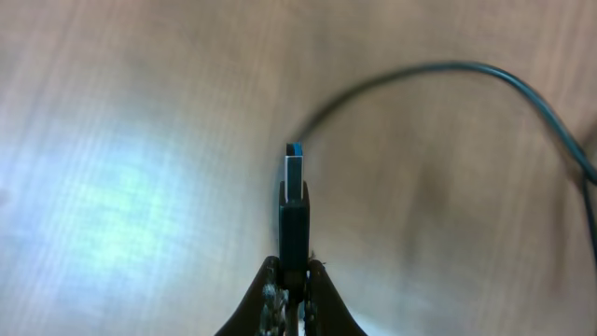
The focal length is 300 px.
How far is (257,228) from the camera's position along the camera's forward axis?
183 millimetres

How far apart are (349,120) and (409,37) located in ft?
0.207

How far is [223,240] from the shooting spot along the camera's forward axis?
184mm

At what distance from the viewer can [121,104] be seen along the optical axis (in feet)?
0.637

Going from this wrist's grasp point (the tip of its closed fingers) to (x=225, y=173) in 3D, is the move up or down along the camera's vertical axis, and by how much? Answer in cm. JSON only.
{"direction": "up", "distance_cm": 3.1}

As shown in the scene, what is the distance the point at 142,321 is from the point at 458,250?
19.5 cm

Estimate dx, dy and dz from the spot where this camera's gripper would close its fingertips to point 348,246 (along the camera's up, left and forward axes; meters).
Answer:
(-0.013, -0.030, 0.084)

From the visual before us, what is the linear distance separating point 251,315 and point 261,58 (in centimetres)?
16.3

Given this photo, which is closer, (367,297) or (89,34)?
(367,297)

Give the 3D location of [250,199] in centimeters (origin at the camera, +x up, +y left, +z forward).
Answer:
(-1.9, 3.0, 18.5)

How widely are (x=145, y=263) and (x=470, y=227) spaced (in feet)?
0.647

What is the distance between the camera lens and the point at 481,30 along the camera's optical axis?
0.182 m

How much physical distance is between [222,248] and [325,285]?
0.123 metres

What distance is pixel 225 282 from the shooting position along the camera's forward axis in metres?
0.183

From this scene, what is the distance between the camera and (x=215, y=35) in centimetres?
19.3

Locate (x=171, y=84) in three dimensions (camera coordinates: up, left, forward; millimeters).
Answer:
(54, 82, 193)

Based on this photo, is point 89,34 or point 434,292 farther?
point 89,34

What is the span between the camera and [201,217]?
0.186 m

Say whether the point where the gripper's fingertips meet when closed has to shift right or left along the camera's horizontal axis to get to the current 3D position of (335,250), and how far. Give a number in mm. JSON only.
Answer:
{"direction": "right", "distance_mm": 22}

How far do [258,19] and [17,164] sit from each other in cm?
18.4

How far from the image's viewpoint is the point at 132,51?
0.196m

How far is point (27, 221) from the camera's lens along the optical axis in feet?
0.635

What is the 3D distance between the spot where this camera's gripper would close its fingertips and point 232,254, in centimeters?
9.8

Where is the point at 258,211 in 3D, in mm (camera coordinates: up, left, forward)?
(-26, 25, 184)
